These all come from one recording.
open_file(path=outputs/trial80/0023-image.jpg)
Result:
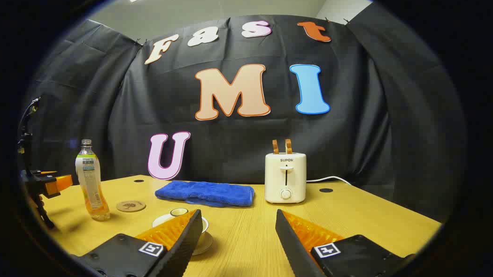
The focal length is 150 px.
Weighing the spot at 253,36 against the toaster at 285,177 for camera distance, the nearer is the toaster at 285,177.
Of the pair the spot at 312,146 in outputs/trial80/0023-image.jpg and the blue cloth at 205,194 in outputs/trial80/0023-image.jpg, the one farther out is the spot at 312,146 in outputs/trial80/0023-image.jpg.
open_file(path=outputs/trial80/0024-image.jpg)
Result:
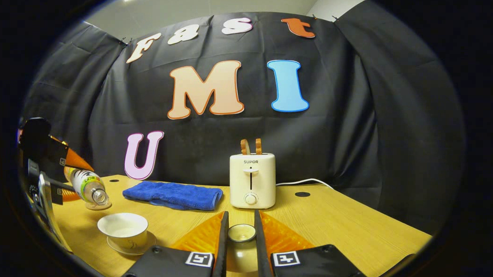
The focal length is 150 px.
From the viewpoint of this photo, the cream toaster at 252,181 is 39.5 cm away.
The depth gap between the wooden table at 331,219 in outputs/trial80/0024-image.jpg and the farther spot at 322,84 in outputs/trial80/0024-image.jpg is 34.7 cm.
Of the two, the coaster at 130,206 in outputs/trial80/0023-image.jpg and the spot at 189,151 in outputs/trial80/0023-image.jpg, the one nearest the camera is the coaster at 130,206 in outputs/trial80/0023-image.jpg.
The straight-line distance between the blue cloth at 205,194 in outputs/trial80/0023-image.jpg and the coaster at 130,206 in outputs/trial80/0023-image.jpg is 26.1 cm.
